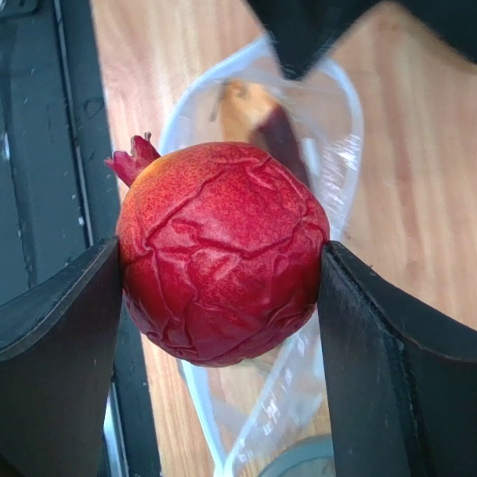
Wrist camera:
### What's the minimum gripper opening that fits around the cracked red fruit @ x=224, y=227? Answer in a sentence.
It's about 5.7 cm across.

